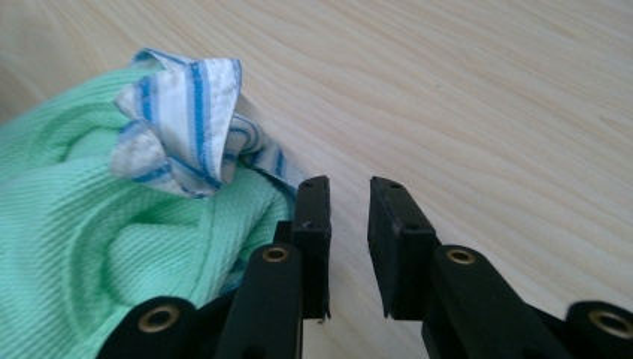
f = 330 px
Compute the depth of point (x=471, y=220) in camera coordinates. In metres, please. 0.148 m
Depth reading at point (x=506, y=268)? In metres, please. 0.138 m
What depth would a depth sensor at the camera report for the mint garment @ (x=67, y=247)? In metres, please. 0.111 m
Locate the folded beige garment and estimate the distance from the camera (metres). I can't spot any folded beige garment.
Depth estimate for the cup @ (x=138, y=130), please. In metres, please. I can't spot any cup.
